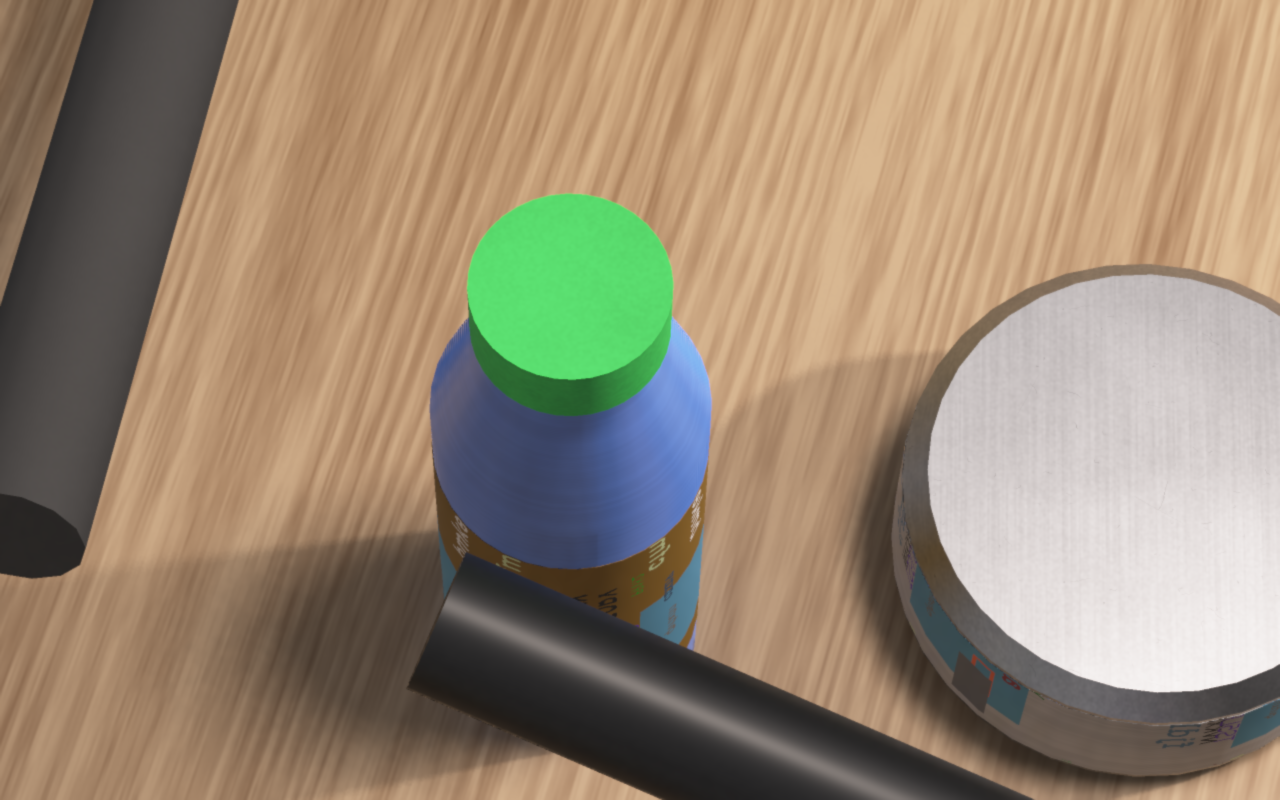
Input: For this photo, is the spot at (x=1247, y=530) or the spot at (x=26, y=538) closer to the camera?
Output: The spot at (x=26, y=538)
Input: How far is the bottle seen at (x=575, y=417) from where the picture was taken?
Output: Approx. 62.2 centimetres
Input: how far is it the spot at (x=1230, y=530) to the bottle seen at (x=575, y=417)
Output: Approx. 14.2 centimetres
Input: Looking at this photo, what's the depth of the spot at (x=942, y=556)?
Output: Approx. 70.9 centimetres
